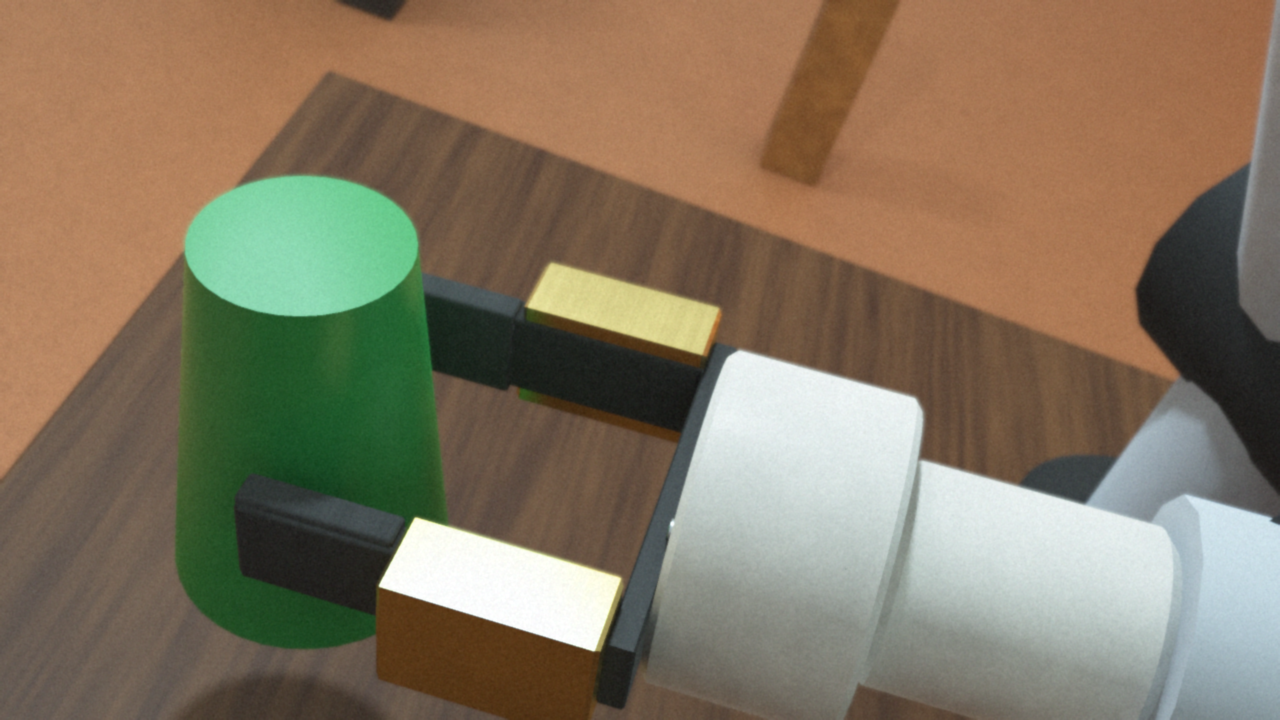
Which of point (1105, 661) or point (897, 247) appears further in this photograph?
point (897, 247)

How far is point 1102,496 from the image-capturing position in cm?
48.9

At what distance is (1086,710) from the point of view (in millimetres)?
280

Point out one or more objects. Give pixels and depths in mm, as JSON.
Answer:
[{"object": "cup", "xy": [299, 386], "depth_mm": 283}]

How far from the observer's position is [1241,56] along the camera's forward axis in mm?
2894

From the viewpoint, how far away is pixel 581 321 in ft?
1.084

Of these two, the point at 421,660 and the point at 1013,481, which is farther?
the point at 1013,481

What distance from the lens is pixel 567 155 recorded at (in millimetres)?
1824

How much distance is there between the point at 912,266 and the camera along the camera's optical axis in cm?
187.8

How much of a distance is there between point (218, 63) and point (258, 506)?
5.153ft

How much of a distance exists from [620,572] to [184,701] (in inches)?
5.65

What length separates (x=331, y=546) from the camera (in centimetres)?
28.1

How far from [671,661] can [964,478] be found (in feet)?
0.236

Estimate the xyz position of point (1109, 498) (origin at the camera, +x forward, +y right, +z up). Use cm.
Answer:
(48.1, 15.8, -4.7)

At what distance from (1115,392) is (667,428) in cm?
35.8

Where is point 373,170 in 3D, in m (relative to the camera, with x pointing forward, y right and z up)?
(0.591, -0.110, 0.078)

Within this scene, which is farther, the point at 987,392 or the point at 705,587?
the point at 987,392

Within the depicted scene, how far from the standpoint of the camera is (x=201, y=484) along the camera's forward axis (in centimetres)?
30.7
